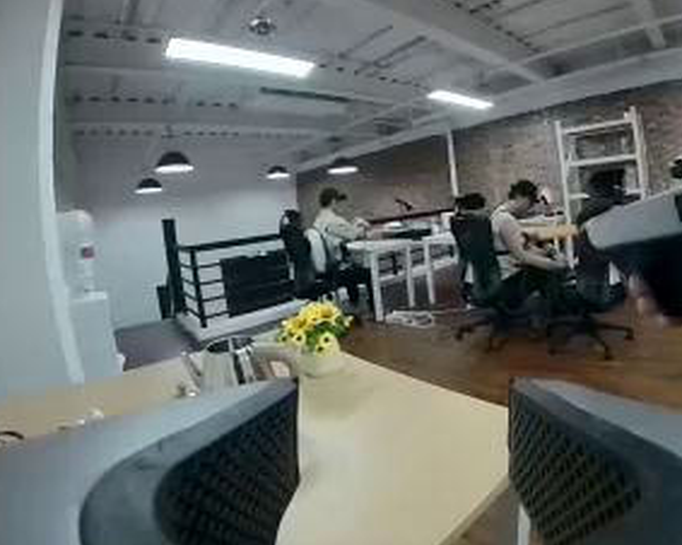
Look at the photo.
The z-distance from the camera to the spot at x=121, y=348 is 4.00 metres.
Of the spot at x=418, y=124 and the spot at x=673, y=387, the one nearer the lens is the spot at x=673, y=387.
The camera sees the spot at x=461, y=237 at a depth of 2.43 metres.
The spot at x=418, y=124 lies at a distance from the spot at x=244, y=341 of about 5.37 metres.
When the spot at x=87, y=141 and the spot at x=179, y=47 are compared by camera distance, the farther is the spot at x=87, y=141.
The camera sees the spot at x=244, y=341 at a depth of 0.76 metres.
